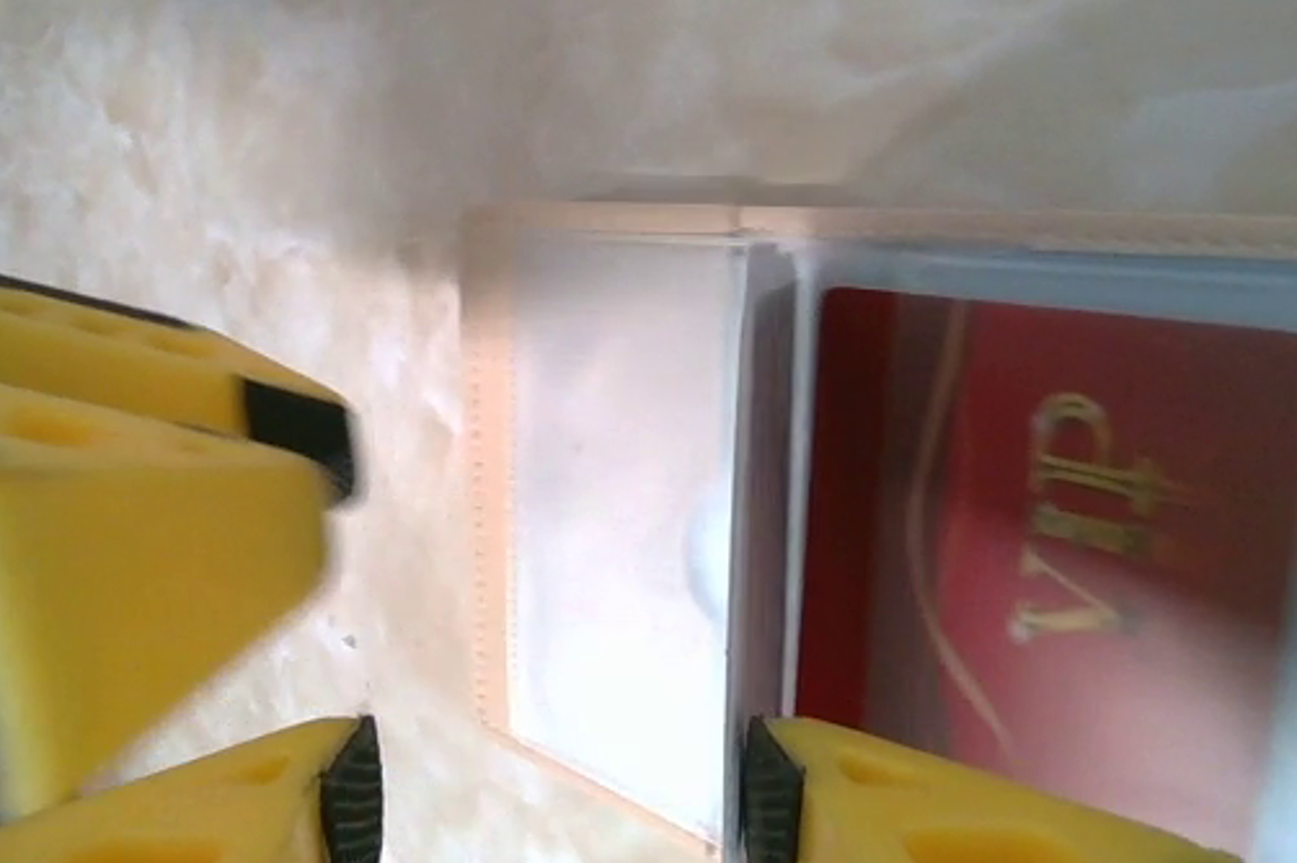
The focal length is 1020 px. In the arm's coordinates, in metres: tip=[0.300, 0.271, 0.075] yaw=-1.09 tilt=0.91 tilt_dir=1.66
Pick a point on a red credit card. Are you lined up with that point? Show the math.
Red credit card: pixel (1050, 554)
Where the gripper would land if it went straight down: (889, 622)
Error right in the image ≈ 0.018 m
Error up in the image ≈ 0.013 m
Image right, in the arm's axes = (cos(yaw), sin(yaw)) = (cos(-1.09), sin(-1.09)) = (0.462, -0.887)
Image up, in the arm's axes = (-sin(yaw), cos(yaw)) = (0.887, 0.462)
Move = error right * image right + error up * image up = 0.018 * (0.462, -0.887) + 0.013 * (0.887, 0.462) = (0.020, -0.010) m
New position = tip + move = (0.300, 0.271) + (0.020, -0.010) = (0.320, 0.261) m
Distance to move = sqrt(0.020^2 + (-0.010)^2) = 0.022 m
Lined up (within 0.02 m)? 0.022 >= 0.02, so no
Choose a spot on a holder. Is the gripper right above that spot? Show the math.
Holder: pixel (611, 505)
Where the gripper would land if it went straight down: (889, 622)
Error right in the image ≈ -0.060 m
Error up in the image ≈ 0.001 m
Image right, in the arm's axes = (cos(yaw), sin(yaw)) = (cos(-1.09), sin(-1.09)) = (0.462, -0.887)
Image up, in the arm's axes = (-sin(yaw), cos(yaw)) = (0.887, 0.462)
Move = error right * image right + error up * image up = -0.060 * (0.462, -0.887) + 0.001 * (0.887, 0.462) = (-0.027, 0.054) m
New position = tip + move = (0.300, 0.271) + (-0.027, 0.054) = (0.273, 0.325) m
Distance to move = sqrt((-0.027)^2 + 0.054^2) = 0.060 m
Lined up (within 0.02 m)? 0.060 >= 0.02, so no
